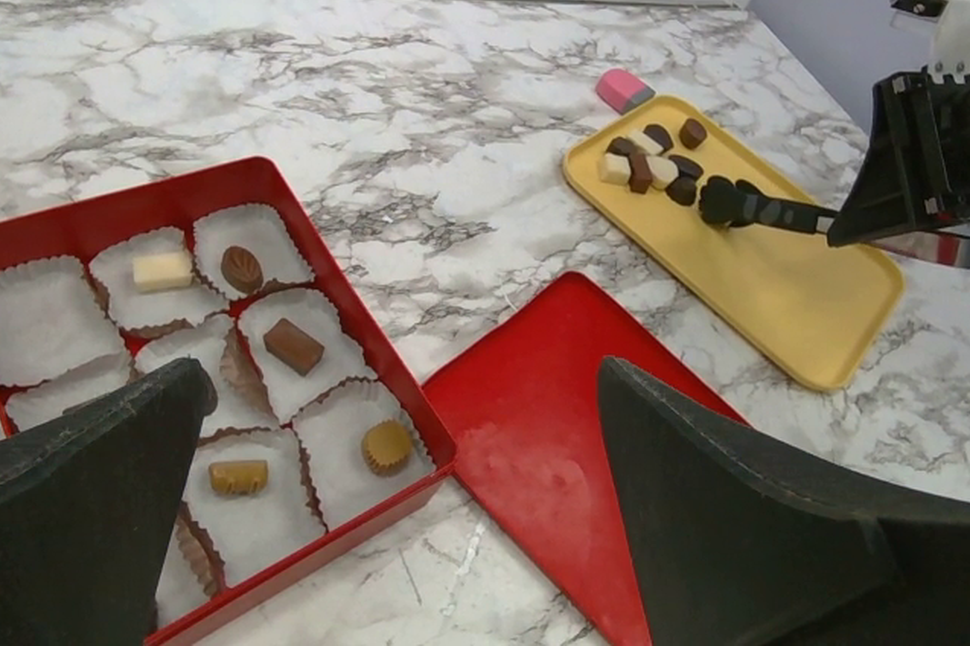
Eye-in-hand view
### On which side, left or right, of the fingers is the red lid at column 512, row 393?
Confirmed: right.

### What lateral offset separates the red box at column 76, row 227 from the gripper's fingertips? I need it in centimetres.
That's 21.1 centimetres left.

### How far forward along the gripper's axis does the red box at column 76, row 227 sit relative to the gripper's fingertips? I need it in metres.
Close to 0.211 metres.

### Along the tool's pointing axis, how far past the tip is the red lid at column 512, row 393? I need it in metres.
0.158 metres along the approach axis.

